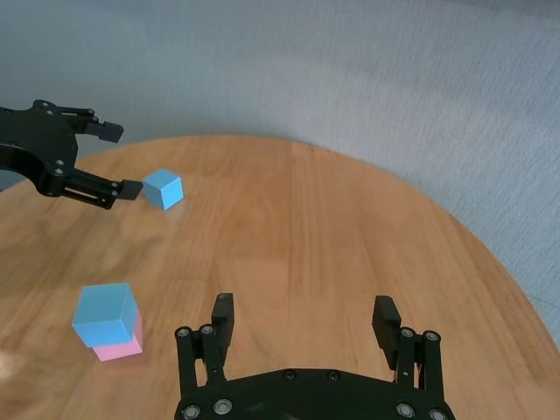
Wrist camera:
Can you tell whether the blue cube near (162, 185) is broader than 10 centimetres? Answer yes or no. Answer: No
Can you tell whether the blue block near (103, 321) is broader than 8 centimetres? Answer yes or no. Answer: No
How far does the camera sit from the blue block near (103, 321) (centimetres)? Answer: 22.0 centimetres
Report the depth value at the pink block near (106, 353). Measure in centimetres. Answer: 25.2 centimetres
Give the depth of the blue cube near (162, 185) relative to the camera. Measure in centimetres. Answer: 37.6 centimetres
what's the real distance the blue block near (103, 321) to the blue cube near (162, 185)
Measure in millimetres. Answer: 185 millimetres
